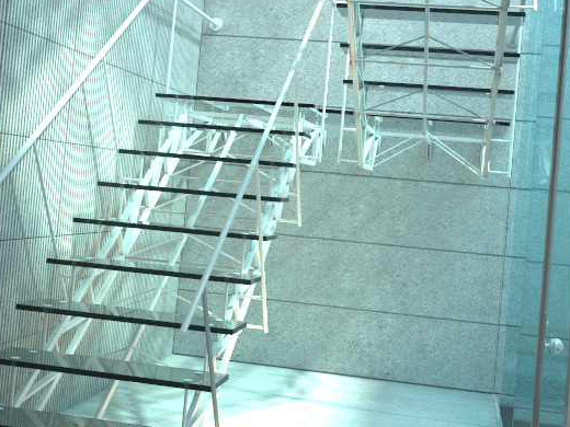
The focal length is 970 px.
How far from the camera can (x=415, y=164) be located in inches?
231

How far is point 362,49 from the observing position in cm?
459

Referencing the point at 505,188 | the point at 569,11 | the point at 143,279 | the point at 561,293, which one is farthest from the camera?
the point at 505,188

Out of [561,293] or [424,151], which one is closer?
[561,293]

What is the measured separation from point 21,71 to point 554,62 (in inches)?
77.4

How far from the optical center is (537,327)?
3.14 metres

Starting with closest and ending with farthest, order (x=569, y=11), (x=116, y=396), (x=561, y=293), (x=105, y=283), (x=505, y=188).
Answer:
(x=561, y=293), (x=569, y=11), (x=105, y=283), (x=116, y=396), (x=505, y=188)

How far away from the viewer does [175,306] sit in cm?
612

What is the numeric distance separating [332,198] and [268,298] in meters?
0.73

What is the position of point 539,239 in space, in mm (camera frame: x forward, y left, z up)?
(3311, -861, -85)

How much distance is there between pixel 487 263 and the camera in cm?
579

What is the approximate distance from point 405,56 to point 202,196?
1.21m

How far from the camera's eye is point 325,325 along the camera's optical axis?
235 inches

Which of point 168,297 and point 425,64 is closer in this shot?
point 425,64

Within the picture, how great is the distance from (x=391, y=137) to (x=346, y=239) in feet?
2.22

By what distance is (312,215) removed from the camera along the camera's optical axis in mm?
5971

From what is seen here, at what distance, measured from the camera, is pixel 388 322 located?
5.90 meters

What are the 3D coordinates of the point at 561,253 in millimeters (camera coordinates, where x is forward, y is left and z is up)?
(2554, -720, -103)

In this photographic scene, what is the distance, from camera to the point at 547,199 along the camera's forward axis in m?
3.13

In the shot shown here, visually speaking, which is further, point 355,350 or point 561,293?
point 355,350

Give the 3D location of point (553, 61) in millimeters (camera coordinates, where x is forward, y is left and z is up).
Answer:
(3316, -918, 520)

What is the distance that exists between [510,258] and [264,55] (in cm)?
203

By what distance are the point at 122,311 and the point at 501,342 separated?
93.1 inches
